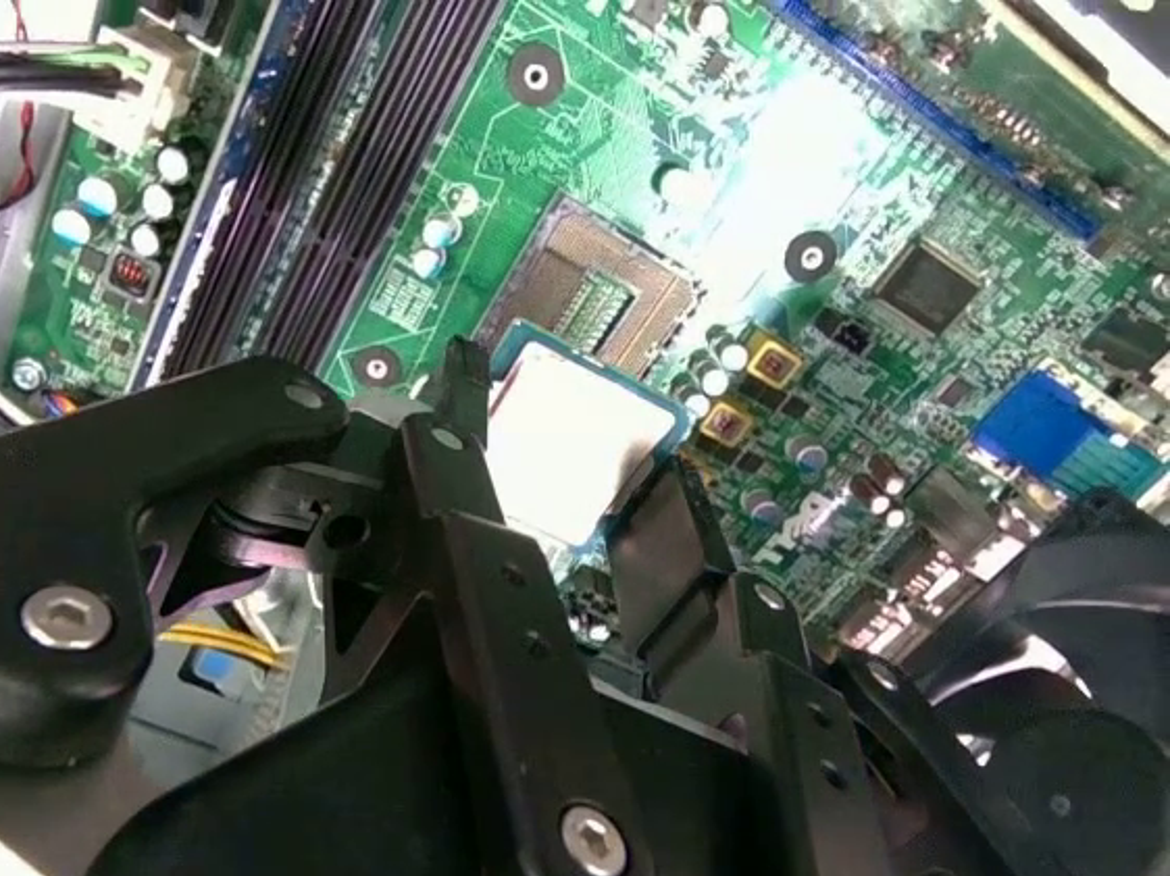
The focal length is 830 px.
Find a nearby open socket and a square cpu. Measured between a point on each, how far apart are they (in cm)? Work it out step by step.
Nearby open socket: pixel (598, 290), depth ≈ 19.2 cm
Square cpu: pixel (563, 406), depth ≈ 14.4 cm
Offset in the image plane ≈ 3.4 cm
Depth offset = 19.2 - 14.4 = 4.8 cm
Total distance = √(offset in the image plane² + depth offset²) = √(3.4² + 4.8²) = 5.9 cm
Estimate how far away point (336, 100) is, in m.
0.169
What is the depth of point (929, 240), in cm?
18.8
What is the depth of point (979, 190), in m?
0.183
